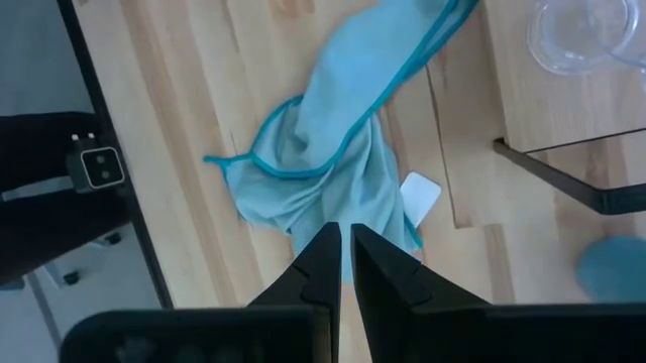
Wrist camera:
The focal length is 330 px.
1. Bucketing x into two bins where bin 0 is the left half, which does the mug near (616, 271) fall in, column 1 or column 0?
column 1
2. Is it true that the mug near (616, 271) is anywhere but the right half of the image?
no
